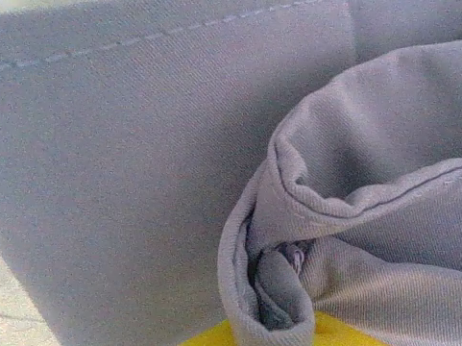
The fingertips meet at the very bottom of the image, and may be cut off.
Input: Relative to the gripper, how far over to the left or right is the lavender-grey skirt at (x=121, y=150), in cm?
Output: 3.6 cm to the left
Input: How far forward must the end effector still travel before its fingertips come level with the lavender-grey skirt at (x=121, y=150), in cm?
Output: 1.3 cm
